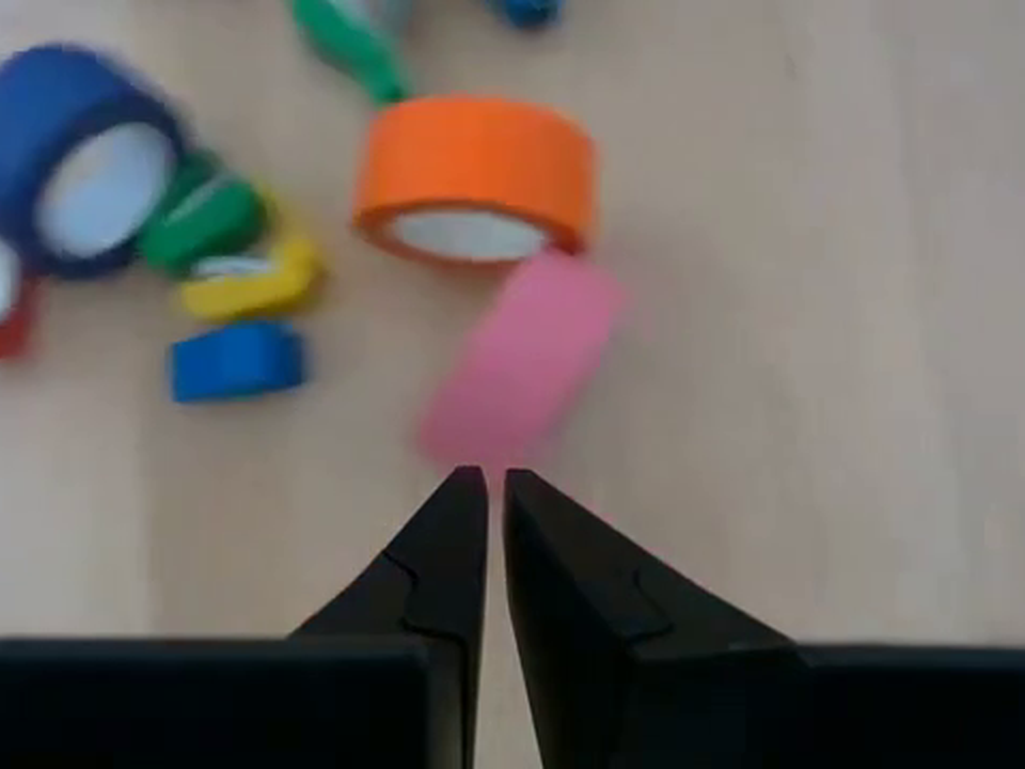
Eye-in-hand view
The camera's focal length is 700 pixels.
> In image pixels, stepping by dx = x of the blue tape roll at pixel <77, 157> minus x of the pink tape roll at pixel <517, 357> moves you which way, right or left?
left
> Reading the image line by line, starting at the top like a page of text, which of the pink tape roll at pixel <517, 357> or the orange tape roll at pixel <477, 176> comes earlier?
the orange tape roll
> Spin the picture half a turn in its own plane. Which side of the orange tape roll at pixel <477, 176> is the blue tape roll at pixel <77, 157> on then, left or right?
right
